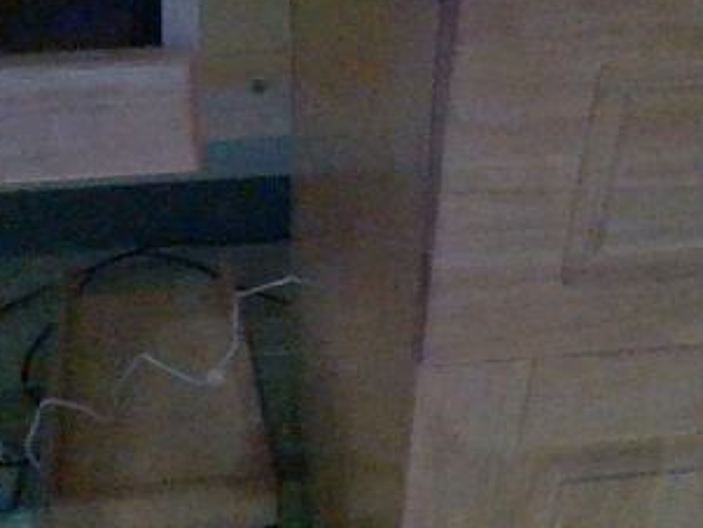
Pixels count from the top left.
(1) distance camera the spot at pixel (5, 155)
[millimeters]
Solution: around 341 mm
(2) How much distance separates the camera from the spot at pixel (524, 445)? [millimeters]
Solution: around 502 mm
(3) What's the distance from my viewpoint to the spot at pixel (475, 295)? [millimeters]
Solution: around 438 mm
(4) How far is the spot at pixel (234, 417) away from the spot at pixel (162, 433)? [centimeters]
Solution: around 7.7 cm
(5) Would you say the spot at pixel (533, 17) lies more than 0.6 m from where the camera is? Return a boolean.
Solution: false
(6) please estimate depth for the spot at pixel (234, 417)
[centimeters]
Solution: around 97.7 cm
